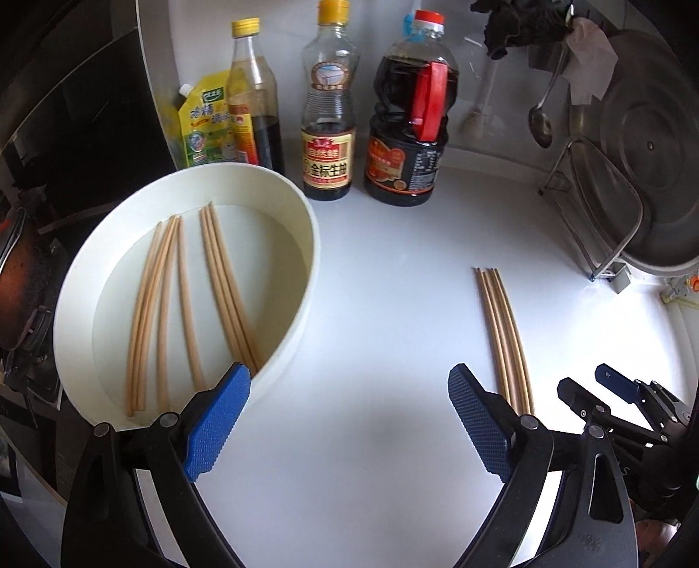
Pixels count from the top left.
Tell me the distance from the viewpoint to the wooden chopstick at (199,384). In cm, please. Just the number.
18.4
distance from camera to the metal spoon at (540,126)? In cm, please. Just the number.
27.6
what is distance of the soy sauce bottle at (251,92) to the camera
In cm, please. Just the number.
22.9
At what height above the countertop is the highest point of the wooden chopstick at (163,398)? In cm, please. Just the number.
2.9
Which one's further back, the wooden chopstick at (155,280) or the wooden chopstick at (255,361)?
wooden chopstick at (155,280)
